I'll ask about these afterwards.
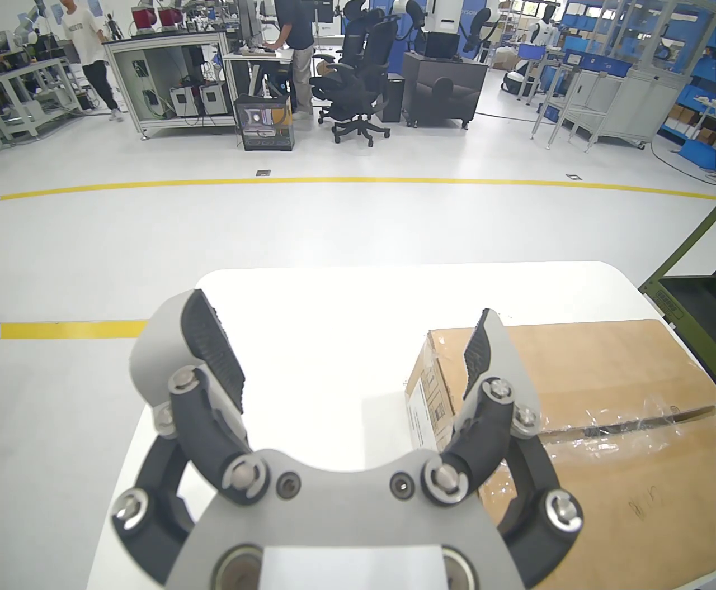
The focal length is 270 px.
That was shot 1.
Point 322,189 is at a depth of 214 cm.
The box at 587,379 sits 27 cm from the camera.
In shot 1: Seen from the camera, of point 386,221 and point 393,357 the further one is point 386,221.
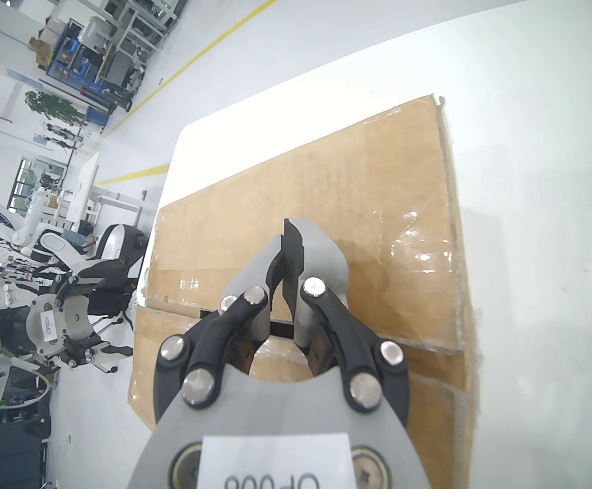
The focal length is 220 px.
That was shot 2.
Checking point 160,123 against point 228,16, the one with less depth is point 228,16.
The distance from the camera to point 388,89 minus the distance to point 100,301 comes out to -155 cm.
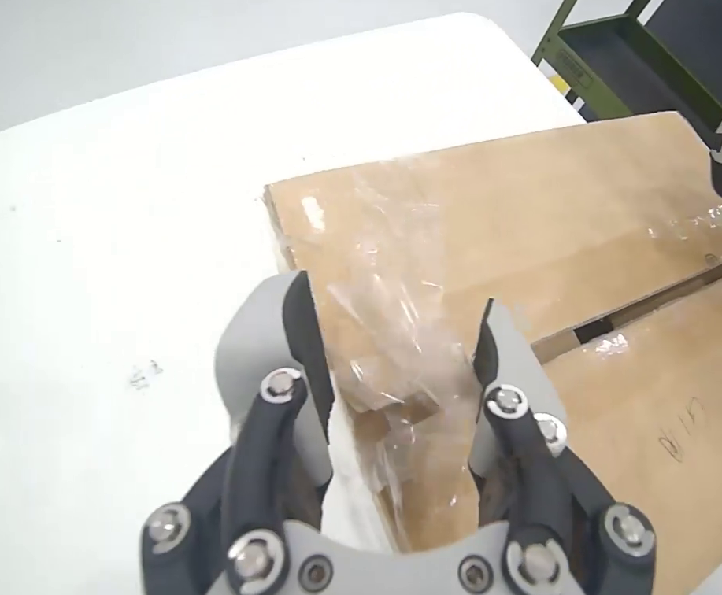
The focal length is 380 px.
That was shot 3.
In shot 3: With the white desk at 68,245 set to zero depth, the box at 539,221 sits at -14 cm.
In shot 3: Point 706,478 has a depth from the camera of 15 cm.
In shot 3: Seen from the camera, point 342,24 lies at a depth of 148 cm.
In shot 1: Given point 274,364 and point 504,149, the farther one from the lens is point 504,149.
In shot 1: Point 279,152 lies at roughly 259 cm from the camera.
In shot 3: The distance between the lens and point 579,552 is 7 cm.
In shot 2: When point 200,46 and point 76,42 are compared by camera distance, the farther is point 76,42.
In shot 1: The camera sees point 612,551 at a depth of 19 cm.
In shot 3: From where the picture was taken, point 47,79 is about 117 cm away.
